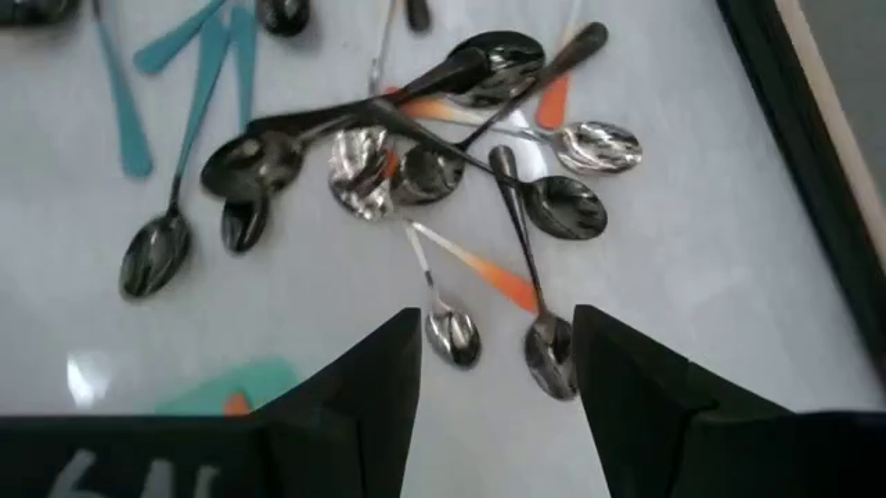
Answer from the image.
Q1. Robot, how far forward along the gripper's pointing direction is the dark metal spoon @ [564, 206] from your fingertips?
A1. 19.0 cm

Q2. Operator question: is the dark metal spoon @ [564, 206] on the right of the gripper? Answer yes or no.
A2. Yes

